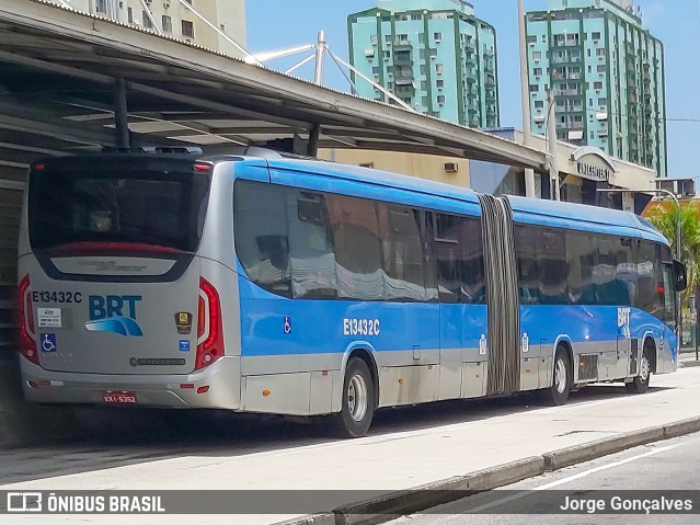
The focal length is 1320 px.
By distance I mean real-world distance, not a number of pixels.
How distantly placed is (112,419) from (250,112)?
5.57m

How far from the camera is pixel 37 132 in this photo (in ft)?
54.1

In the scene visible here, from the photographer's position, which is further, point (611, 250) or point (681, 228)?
point (681, 228)

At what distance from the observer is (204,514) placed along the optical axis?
32.0 feet

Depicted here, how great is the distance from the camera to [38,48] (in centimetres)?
1458

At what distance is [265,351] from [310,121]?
24.4ft

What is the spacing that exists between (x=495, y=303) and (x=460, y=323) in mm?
1544

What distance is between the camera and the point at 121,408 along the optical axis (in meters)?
15.5

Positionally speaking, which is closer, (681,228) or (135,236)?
(135,236)

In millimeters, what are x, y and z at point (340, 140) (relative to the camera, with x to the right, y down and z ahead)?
(-188, -2316, 25062)

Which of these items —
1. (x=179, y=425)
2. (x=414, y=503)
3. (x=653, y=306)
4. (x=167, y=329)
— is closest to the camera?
(x=414, y=503)

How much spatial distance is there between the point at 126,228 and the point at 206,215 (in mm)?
957

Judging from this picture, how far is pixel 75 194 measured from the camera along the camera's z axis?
14.7 m

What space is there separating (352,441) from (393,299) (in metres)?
2.40

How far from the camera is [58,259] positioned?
1458cm

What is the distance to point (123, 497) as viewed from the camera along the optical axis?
10609 millimetres

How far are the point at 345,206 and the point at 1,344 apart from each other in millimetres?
4570

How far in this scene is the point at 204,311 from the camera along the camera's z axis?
14015 mm

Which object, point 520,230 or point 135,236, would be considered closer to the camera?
point 135,236

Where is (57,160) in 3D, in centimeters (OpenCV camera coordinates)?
(-332, -116, 1494)

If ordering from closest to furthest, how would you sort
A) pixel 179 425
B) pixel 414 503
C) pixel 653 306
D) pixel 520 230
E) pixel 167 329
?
1. pixel 414 503
2. pixel 167 329
3. pixel 179 425
4. pixel 520 230
5. pixel 653 306

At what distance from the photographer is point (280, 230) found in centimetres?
1530

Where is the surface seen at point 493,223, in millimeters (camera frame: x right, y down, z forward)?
(2343, -644, 21485)
